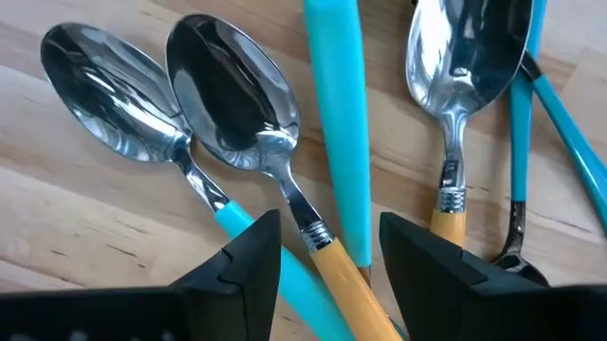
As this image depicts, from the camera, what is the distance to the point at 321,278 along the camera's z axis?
4.95 inches

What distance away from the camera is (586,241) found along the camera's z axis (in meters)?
0.13

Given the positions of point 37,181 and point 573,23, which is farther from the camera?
point 37,181

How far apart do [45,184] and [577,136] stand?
0.22m

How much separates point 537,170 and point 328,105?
92 millimetres

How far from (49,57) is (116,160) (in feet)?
0.14

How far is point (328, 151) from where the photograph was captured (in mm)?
110

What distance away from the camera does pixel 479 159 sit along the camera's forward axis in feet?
0.41

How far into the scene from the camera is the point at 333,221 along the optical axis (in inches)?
5.22

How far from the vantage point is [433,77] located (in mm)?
110

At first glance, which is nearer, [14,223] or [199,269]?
[199,269]

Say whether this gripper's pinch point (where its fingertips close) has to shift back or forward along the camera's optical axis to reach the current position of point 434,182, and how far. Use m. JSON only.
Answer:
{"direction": "forward", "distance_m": 0.018}

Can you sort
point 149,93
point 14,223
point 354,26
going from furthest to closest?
point 14,223 → point 149,93 → point 354,26

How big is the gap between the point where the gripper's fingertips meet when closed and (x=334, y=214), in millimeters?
23

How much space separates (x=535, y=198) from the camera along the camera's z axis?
0.420 ft

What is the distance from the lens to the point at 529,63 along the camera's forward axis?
0.11 metres

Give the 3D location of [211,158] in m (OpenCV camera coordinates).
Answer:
(-0.041, -0.005, 0.128)

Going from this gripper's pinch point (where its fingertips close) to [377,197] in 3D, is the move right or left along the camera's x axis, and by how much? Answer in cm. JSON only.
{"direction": "right", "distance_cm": 1.8}

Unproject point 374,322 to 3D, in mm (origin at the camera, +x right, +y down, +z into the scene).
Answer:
(24, 57, 113)

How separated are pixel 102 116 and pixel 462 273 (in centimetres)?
12.8

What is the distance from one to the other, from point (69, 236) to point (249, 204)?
0.276ft

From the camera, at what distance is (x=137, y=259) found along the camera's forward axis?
0.14m

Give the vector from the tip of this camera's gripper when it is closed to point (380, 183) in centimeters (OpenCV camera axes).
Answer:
(1.9, -1.3, 1.8)

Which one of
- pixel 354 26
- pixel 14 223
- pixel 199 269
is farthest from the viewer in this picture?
pixel 14 223

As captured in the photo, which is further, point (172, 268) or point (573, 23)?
point (172, 268)

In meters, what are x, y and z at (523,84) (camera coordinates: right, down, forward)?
(0.079, -0.032, 0.113)

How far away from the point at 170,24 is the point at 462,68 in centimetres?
10.9
